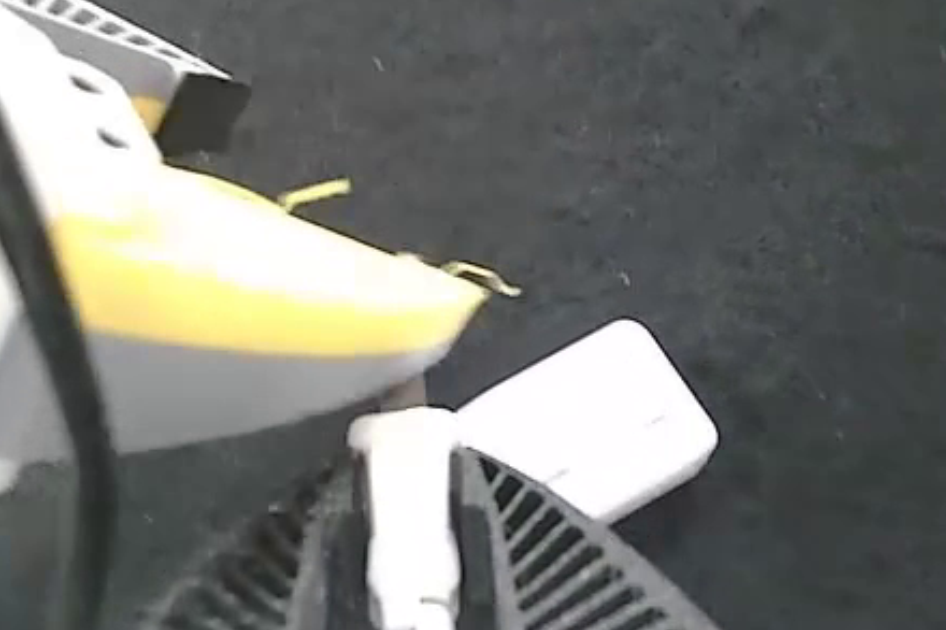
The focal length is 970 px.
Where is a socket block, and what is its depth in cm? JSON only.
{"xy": [590, 418], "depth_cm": 18.3}
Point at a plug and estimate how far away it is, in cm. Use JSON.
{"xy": [413, 581], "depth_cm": 11.4}
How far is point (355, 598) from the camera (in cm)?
11.5
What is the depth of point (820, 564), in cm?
19.1
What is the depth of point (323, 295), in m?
0.10
